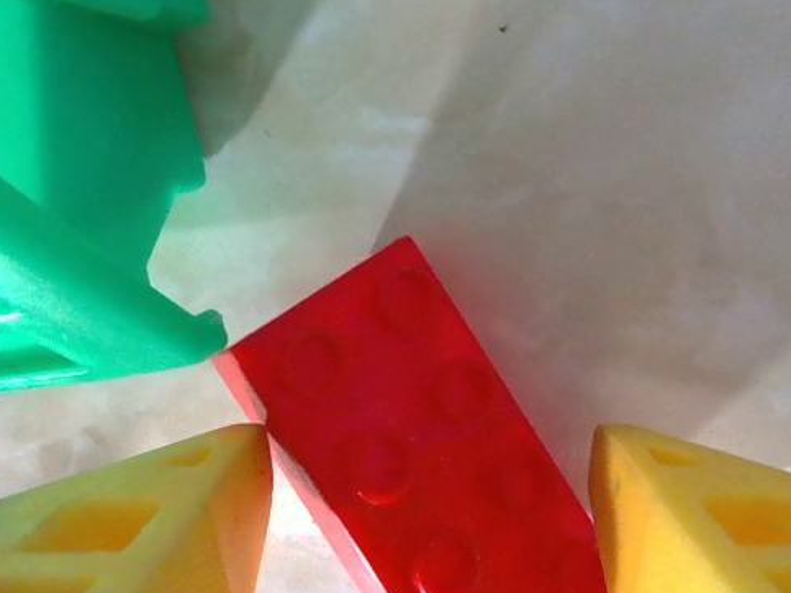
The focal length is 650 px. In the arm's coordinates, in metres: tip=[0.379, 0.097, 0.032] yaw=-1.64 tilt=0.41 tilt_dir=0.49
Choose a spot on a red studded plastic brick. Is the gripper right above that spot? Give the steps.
Red studded plastic brick: at (420, 452)
Going straight down, the gripper lands at: (432, 456)
Error right in the image ≈ -0.001 m
Error up in the image ≈ 0.001 m
Image right, in the arm's axes = (cos(yaw), sin(yaw)) = (cos(-1.64), sin(-1.64)) = (-0.069, -0.998)
Image up, in the arm's axes = (-sin(yaw), cos(yaw)) = (0.998, -0.069)
Move = error right × image right + error up × image up = -0.001 × (-0.069, -0.998) + 0.001 × (0.998, -0.069) = (0.001, 0.001) m
New position = tip + move = (0.379, 0.097) + (0.001, 0.001) = (0.380, 0.098) m
Distance to move = √(0.001² + 0.001²) = 0.001 m
Lined up (within 0.02 m)? 0.001 < 0.02, so yes
